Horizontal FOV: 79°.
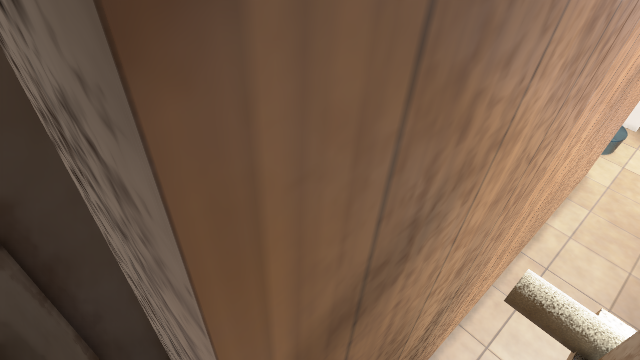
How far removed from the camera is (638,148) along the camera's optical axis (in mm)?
2937

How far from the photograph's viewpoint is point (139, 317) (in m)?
1.368

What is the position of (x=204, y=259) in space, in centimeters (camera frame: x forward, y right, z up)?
(19.1, -5.7, -3.9)

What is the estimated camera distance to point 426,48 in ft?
0.753

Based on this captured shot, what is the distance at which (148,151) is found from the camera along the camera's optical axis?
0.135 meters

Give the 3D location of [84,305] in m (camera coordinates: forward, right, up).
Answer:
(1.160, -0.705, -0.376)

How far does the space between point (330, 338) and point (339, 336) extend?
25mm

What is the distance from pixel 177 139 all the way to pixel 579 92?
2.476 ft

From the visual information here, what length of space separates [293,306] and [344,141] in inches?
5.89

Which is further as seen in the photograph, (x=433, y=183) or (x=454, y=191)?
(x=454, y=191)

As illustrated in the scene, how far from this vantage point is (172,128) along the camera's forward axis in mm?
137

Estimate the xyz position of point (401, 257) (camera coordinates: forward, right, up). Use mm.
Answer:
(449, 94, -90)

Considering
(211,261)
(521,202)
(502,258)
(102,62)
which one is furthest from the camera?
(502,258)

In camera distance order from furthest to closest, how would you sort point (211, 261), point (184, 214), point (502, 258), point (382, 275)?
point (502, 258)
point (382, 275)
point (211, 261)
point (184, 214)

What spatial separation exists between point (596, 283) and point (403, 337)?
1.801 meters

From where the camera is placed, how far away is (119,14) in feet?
0.345

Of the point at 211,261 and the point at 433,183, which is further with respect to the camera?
the point at 433,183

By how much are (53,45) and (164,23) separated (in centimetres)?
9.7

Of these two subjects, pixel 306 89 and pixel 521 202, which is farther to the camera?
pixel 521 202

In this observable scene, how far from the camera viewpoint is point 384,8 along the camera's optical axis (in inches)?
7.18

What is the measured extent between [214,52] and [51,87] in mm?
186

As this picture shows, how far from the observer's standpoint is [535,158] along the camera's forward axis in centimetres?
74.0

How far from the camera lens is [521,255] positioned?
2159 mm
